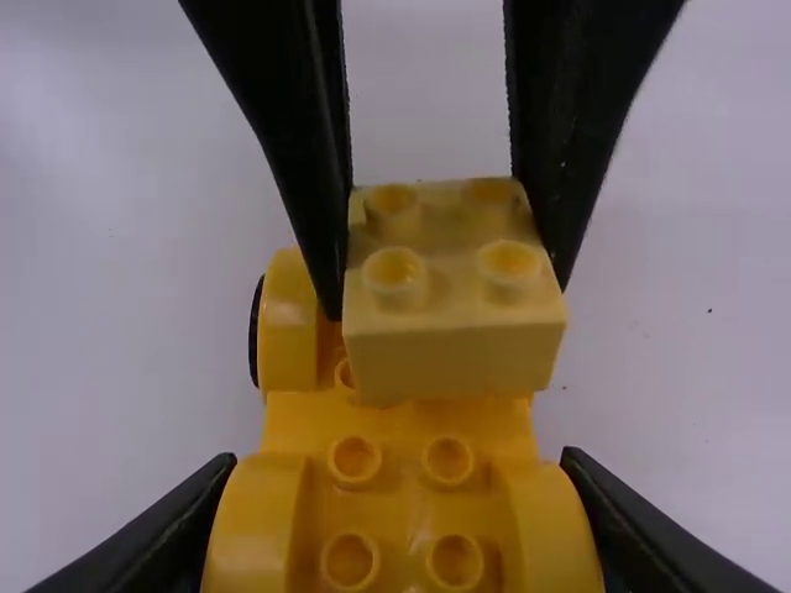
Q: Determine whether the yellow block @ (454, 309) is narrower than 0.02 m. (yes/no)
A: no
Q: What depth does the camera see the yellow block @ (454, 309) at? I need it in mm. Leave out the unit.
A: 75
